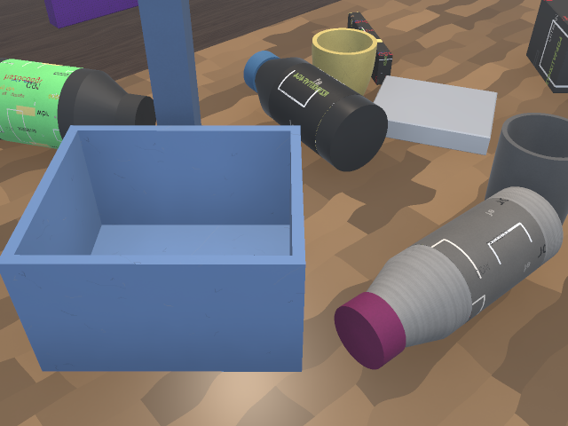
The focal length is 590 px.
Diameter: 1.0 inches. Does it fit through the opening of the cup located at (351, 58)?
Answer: Yes.
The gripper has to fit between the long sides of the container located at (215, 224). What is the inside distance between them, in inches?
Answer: 3.5 inches.
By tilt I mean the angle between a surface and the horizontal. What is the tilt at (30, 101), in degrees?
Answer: 55 degrees.
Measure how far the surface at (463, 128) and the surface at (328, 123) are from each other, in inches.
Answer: 3.9 inches.
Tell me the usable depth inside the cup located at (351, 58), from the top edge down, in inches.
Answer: 1.5 inches.
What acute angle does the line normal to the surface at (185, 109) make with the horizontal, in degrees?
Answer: 0 degrees.
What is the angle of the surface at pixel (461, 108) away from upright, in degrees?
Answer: 90 degrees.
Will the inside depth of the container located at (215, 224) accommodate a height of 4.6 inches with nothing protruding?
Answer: No.
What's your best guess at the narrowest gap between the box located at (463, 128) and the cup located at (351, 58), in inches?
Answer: 0.4 inches.
